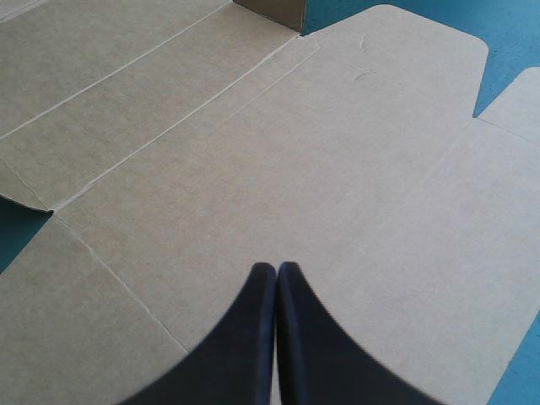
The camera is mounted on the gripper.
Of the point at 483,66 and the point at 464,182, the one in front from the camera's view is the point at 464,182.
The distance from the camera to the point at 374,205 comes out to thirty centimetres.
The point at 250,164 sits thirty-two centimetres from the camera.
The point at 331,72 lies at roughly thirty-eight centimetres from the camera.
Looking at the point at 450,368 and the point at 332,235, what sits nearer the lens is the point at 450,368.
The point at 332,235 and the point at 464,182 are eleven centimetres apart.
